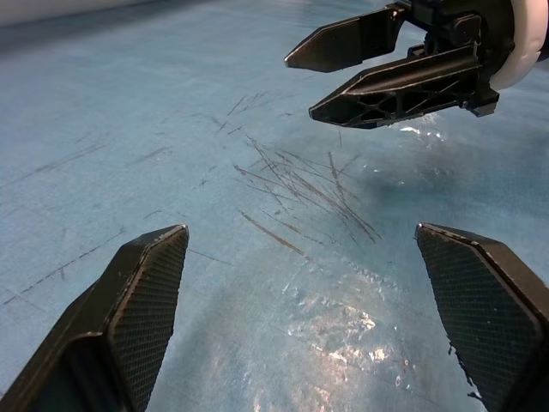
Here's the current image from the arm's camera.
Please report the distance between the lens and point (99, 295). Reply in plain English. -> The depth of point (99, 295) is 2.6 in.
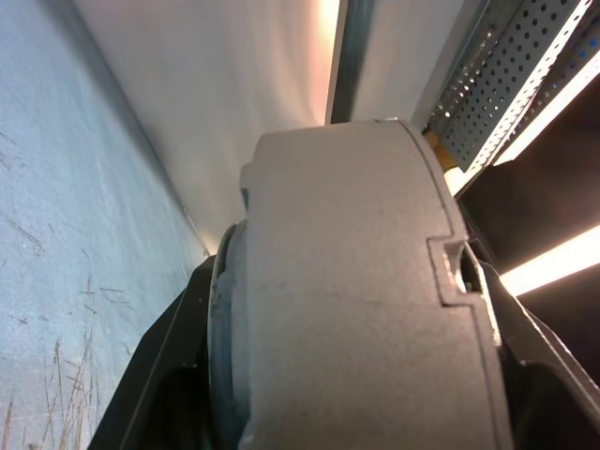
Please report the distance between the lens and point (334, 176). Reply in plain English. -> The depth of point (334, 176) is 2.7 in.
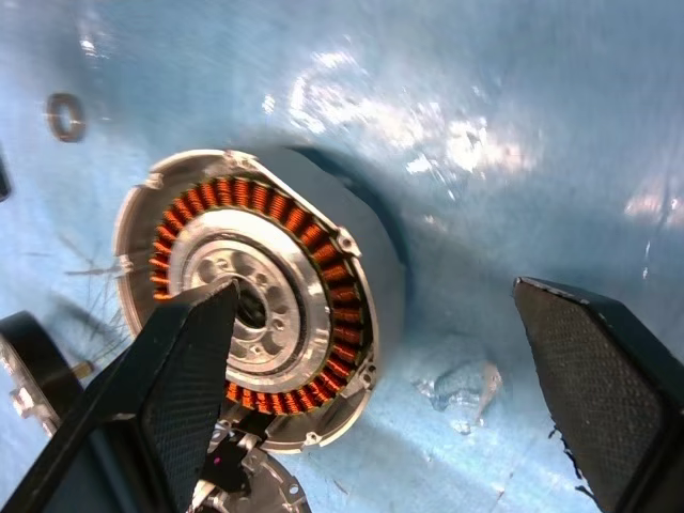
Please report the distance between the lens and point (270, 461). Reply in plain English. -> The depth of point (270, 461) is 5.3 in.
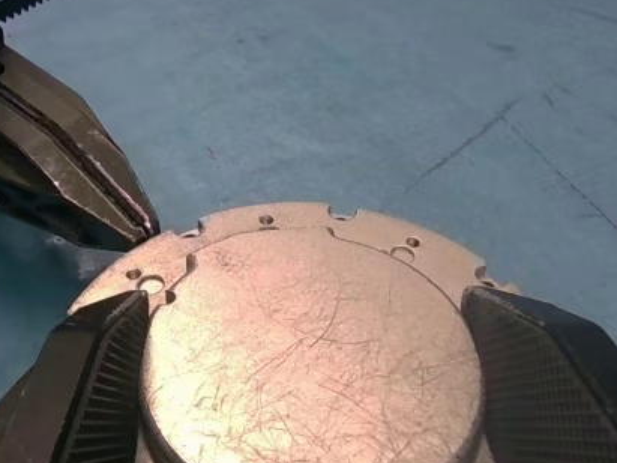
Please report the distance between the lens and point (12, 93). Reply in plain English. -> The depth of point (12, 93) is 5.2 in.
